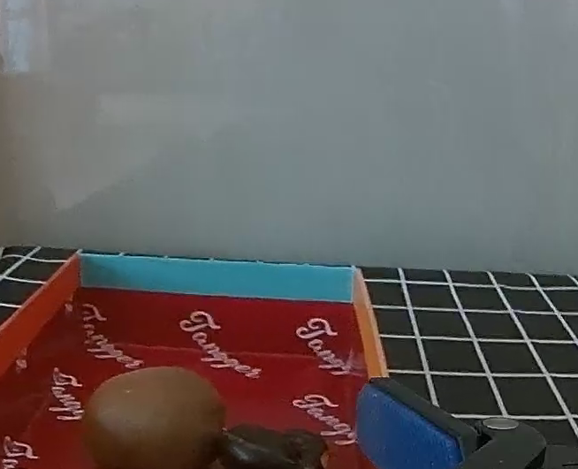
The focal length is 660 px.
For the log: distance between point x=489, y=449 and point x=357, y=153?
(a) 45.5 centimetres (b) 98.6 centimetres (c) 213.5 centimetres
(a)
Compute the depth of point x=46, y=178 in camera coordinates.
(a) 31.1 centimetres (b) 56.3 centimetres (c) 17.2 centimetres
(b)
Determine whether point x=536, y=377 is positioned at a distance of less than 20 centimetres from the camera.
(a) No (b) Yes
(a)
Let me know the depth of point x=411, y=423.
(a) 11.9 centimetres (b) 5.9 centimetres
(a)
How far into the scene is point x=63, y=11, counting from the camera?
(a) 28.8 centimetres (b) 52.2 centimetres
(b)
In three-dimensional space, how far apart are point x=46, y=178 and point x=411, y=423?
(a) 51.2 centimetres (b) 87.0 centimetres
(a)
